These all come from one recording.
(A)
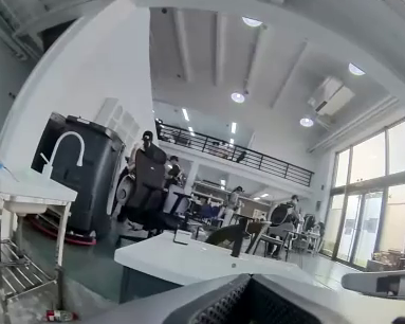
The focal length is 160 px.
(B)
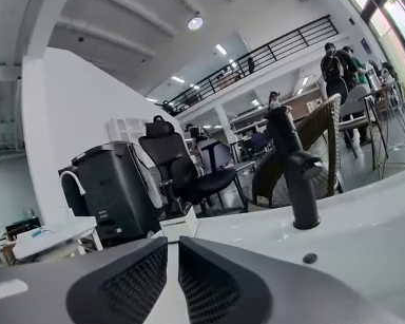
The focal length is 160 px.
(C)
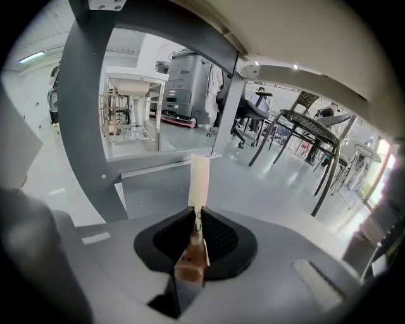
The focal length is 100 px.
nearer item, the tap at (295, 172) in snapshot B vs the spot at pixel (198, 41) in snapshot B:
The tap at (295, 172) in snapshot B.
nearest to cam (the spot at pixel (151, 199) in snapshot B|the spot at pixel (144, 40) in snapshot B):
The spot at pixel (151, 199) in snapshot B.
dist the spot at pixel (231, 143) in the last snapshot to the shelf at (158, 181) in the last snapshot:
0.97 metres.
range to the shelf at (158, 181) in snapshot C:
0.16 metres.
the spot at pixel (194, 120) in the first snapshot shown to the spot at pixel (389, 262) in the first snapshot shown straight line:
8.35 metres.
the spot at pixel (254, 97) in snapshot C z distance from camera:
1.11 metres.
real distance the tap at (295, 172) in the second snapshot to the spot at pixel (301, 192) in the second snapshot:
0.03 metres.
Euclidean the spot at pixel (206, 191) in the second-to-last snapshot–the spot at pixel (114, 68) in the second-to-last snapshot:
7.43 metres.
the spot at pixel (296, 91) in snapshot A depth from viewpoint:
5.54 metres.
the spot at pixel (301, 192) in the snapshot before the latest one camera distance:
0.24 metres.
